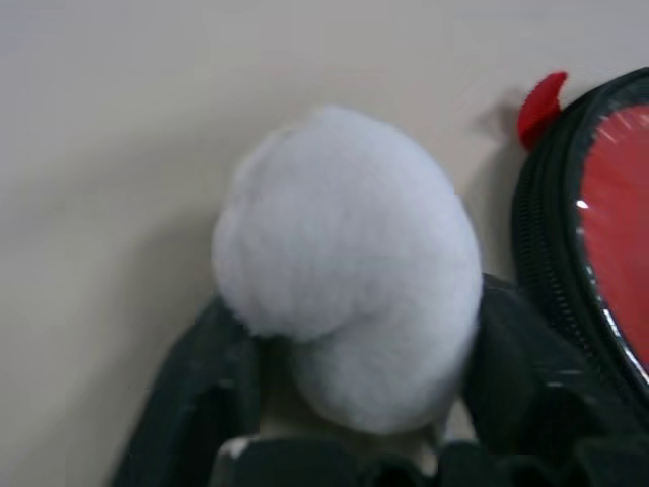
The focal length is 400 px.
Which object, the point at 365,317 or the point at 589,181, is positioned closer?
the point at 365,317

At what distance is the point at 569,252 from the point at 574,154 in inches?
1.34

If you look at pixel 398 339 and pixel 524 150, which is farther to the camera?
pixel 524 150

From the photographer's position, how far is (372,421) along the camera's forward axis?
0.074m

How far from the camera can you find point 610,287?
0.377ft

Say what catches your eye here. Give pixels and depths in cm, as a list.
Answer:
- fluffy white charm [345, 255]: 6.5 cm

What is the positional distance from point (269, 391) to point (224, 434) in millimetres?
20

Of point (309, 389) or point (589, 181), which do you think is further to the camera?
point (589, 181)

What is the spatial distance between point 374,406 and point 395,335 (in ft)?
0.050

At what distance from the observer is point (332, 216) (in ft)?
0.214

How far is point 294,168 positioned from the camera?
6.8cm

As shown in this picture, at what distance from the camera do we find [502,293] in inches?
3.33

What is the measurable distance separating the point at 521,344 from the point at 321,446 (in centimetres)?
3.7

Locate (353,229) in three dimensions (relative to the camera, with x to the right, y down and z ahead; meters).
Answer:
(0.005, -0.003, 0.065)

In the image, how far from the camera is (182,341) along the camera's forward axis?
0.069 metres

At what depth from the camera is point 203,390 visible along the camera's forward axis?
0.201 feet

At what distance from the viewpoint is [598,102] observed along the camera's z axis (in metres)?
0.125

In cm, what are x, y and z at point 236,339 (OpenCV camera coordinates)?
(-1.5, 1.6, 6.6)
